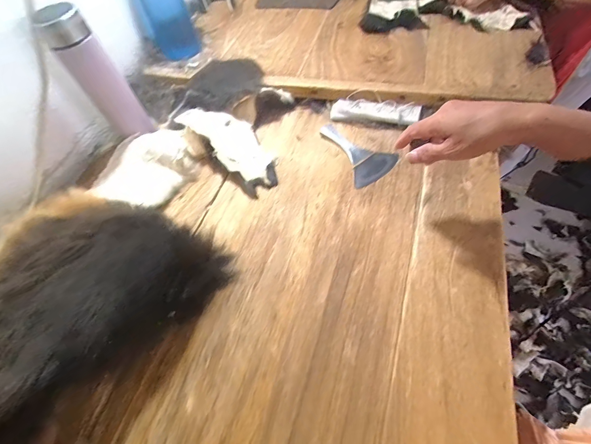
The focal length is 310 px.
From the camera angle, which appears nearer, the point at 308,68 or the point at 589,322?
the point at 308,68

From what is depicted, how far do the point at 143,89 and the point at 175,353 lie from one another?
20.70 inches

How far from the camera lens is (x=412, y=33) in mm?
631

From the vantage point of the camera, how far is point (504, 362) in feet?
1.10

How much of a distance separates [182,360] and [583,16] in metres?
0.81

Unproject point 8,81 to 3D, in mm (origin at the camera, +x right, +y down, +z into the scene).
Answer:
(-404, -197, 438)

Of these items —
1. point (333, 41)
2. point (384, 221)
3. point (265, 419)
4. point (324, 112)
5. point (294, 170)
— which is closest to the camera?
point (265, 419)

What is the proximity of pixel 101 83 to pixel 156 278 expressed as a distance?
0.34m

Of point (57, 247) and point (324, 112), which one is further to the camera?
point (324, 112)

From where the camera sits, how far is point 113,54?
746 mm

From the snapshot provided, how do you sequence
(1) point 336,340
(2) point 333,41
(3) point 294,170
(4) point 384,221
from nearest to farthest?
(1) point 336,340 → (4) point 384,221 → (3) point 294,170 → (2) point 333,41

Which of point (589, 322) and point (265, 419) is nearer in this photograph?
point (265, 419)

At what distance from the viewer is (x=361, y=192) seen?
0.48 meters

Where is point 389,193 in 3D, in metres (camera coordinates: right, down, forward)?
(0.143, -0.044, 0.473)

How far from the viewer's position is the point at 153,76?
0.64 metres

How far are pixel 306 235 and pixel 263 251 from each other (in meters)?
0.07

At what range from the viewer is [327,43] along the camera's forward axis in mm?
645

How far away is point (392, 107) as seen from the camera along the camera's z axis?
54.1 cm

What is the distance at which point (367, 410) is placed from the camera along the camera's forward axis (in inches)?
12.88

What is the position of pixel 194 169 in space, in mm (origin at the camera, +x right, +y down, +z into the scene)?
(-170, -88, 527)

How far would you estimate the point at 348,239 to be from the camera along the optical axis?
436 mm

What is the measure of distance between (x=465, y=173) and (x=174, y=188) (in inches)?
18.32

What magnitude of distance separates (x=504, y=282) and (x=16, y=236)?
586 mm
